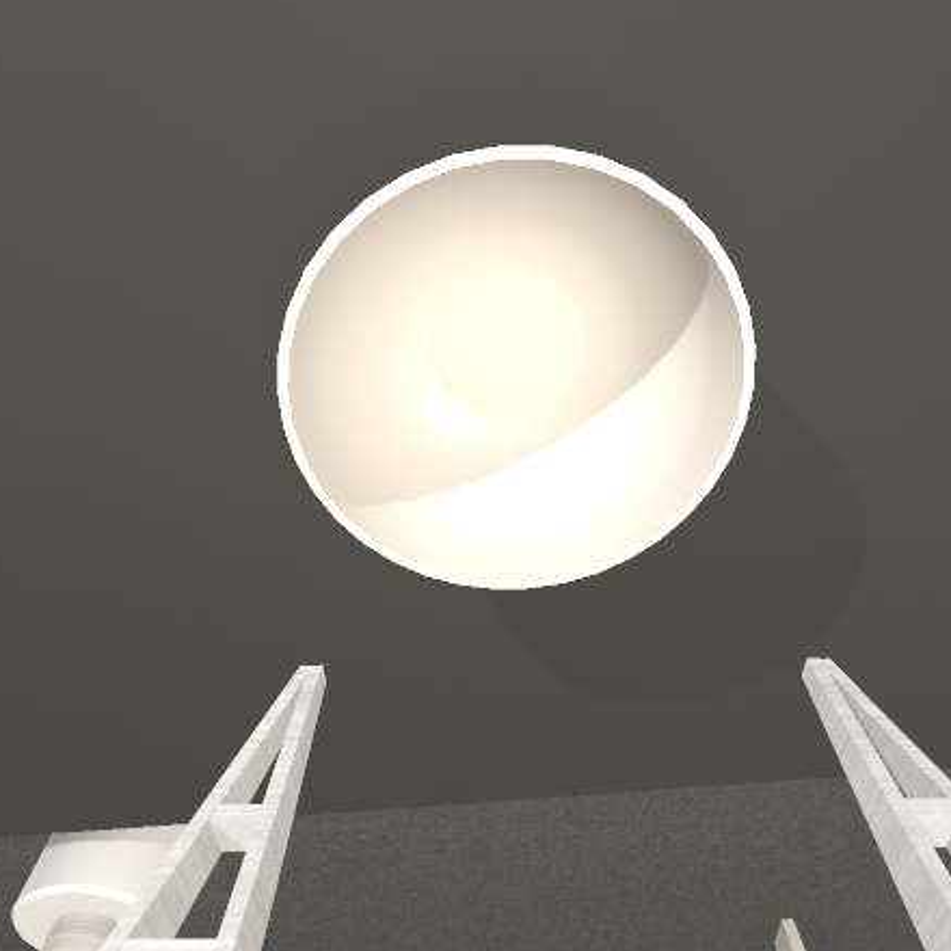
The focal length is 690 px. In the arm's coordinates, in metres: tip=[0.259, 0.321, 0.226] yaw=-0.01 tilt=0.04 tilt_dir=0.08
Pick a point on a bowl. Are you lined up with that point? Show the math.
Bowl: pixel (515, 366)
Where the gripper would land: (510, 362)
Error right in the image ≈ 0.002 m
Error up in the image ≈ -0.002 m
Image right, in the arm's axes = (cos(yaw), sin(yaw)) = (cos(-0.01), sin(-0.01)) = (1.000, -0.010)
Image up, in the arm's axes = (-sin(yaw), cos(yaw)) = (0.010, 1.000)
Move = error right × image right + error up × image up = 0.002 × (1.000, -0.010) + (-0.002) × (0.010, 1.000) = (0.002, -0.002) m
New position = tip + move = (0.259, 0.321) + (0.002, -0.002) = (0.261, 0.319) m
Length of the move = √(0.002² + (-0.002)²) = 0.003 m
Lined up (within 0.02 m)? 0.003 < 0.02, so yes
